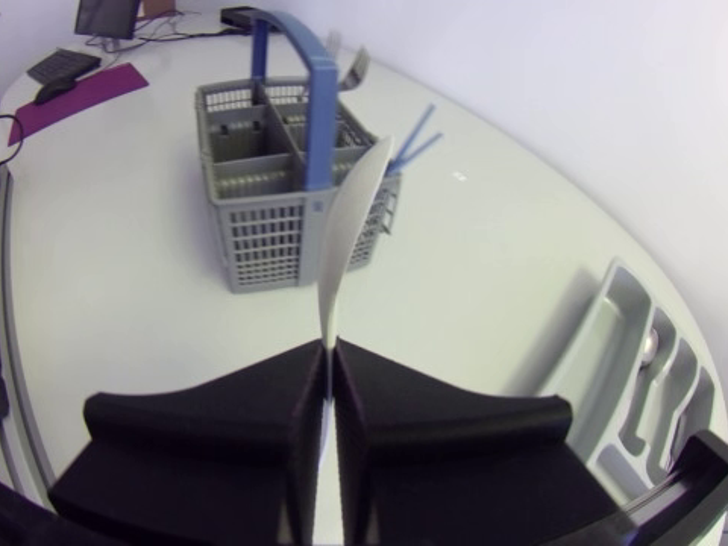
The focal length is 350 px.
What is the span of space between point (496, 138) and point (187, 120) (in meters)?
0.588

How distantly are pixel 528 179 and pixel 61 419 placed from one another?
28.53 inches

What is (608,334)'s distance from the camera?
368 mm

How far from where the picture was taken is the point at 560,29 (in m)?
0.457

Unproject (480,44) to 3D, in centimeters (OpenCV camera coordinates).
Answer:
(26.4, -48.6, 59.7)

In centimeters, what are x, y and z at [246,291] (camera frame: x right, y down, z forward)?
(-11.0, 1.8, 31.0)

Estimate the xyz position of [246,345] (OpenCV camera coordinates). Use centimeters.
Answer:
(-10.0, 6.3, 28.0)

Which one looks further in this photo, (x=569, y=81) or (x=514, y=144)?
(x=514, y=144)

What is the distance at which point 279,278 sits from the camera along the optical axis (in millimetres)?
309

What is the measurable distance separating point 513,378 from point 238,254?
0.922 feet

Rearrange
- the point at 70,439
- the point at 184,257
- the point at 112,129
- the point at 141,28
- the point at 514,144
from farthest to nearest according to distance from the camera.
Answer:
the point at 141,28
the point at 514,144
the point at 112,129
the point at 184,257
the point at 70,439

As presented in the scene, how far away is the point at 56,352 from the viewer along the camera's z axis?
22.0 centimetres

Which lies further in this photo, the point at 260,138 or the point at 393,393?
the point at 260,138

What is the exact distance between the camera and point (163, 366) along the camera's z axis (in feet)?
0.817

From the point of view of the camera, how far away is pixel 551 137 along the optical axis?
0.600 metres

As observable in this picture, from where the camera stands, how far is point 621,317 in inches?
15.13

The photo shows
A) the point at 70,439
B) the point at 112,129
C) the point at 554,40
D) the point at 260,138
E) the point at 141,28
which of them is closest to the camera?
the point at 70,439

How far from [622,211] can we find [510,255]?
37.8 cm

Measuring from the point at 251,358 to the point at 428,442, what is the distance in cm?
25.9

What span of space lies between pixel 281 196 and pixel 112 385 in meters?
0.217

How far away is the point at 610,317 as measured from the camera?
0.385m

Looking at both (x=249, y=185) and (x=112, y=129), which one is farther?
(x=112, y=129)

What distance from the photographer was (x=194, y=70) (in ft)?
2.029
